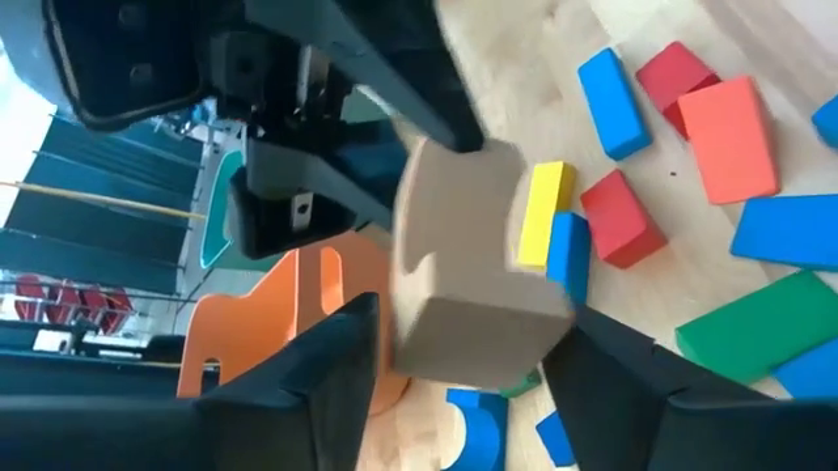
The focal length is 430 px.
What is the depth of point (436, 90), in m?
0.115
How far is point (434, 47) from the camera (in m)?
0.123
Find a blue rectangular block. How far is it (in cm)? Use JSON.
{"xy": [787, 229], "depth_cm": 18.0}
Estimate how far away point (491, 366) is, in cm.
9.1
